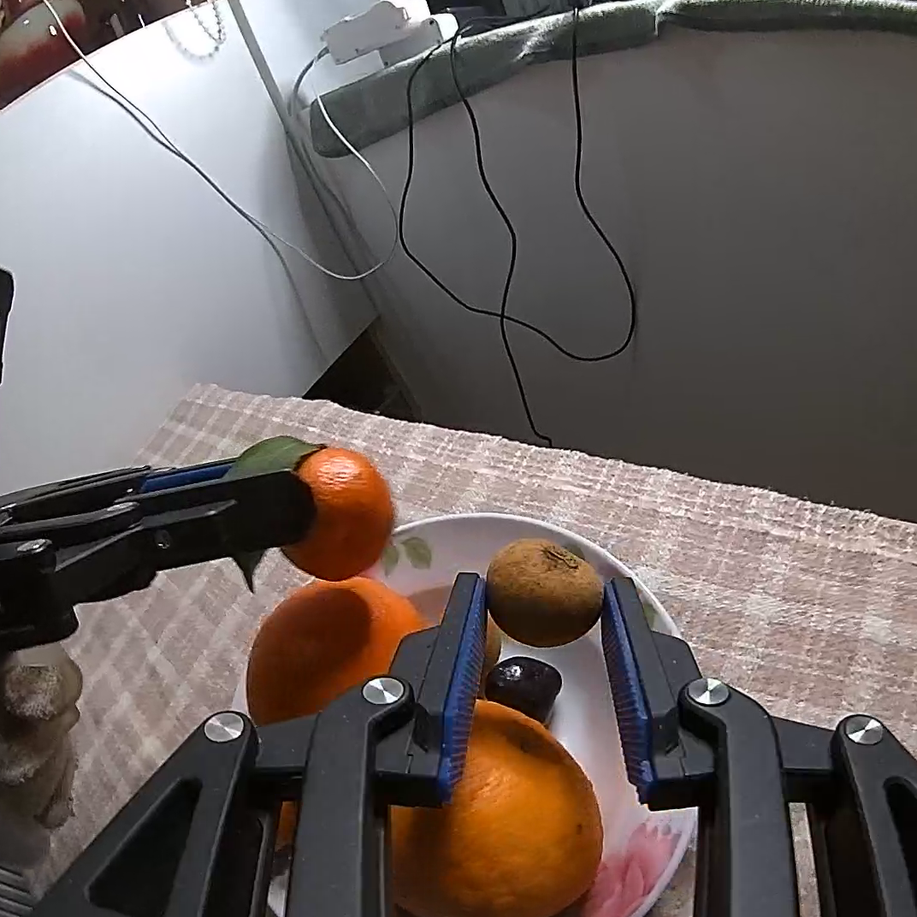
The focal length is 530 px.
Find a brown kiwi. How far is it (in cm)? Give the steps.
Pixel: (541, 588)
Edge pixels: (487, 593), (602, 593)
Size in pixels = 602 − 487 = 115 px
Physical size ≈ 2.6 cm
Depth = focal length × physical size ÷ size in pixels = 530 × 2.6 ÷ 115 = 12.0 cm
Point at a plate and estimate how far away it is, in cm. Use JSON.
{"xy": [646, 846], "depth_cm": 11.5}
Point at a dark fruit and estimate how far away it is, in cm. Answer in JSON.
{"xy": [523, 684], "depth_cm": 16.5}
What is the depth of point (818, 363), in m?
0.454
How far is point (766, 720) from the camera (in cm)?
7.0
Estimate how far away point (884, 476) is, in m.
0.503
